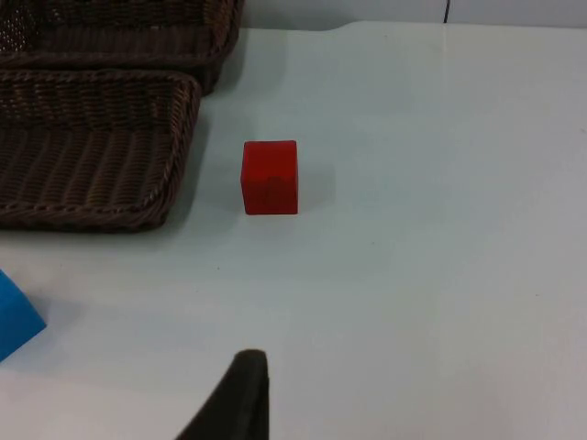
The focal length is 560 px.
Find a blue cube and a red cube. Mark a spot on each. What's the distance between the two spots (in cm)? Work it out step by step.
Blue cube: pixel (21, 323), depth: about 42.9 cm
Red cube: pixel (270, 162), depth: about 49.3 cm
Difference across the image: about 22.8 cm
Depth difference = 49.3 - 42.9 = 6.4 cm
Straight-line distance = sqrt(difference across the image^2 + depth difference^2) = sqrt(22.8^2 + 6.4^2) = 23.7 cm
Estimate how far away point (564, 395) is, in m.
0.398
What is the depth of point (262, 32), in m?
0.722
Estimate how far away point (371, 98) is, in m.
0.627
